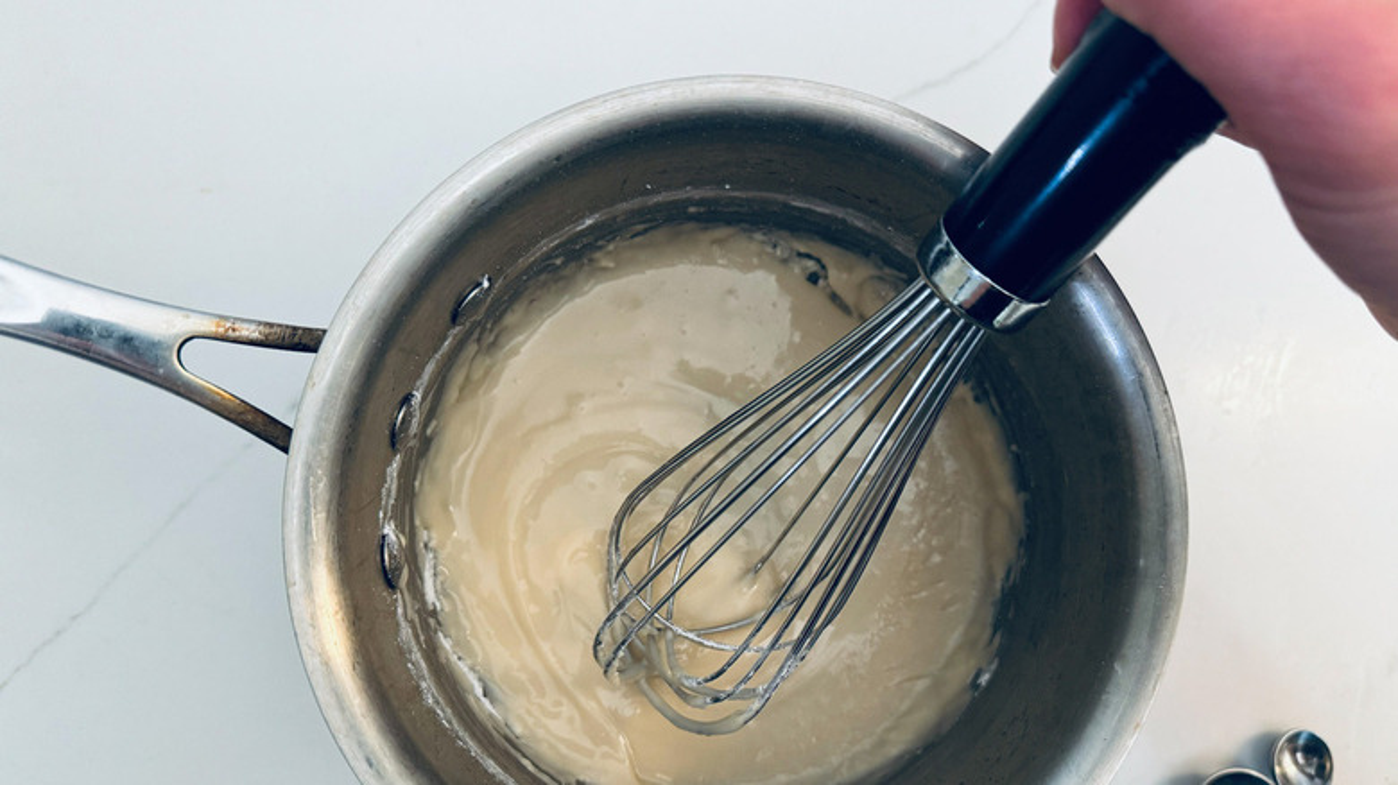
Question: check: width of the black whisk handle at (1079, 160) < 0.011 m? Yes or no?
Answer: no

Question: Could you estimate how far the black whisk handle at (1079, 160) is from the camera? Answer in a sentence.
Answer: The distance from the camera to the black whisk handle at (1079, 160) is 0.193 m.

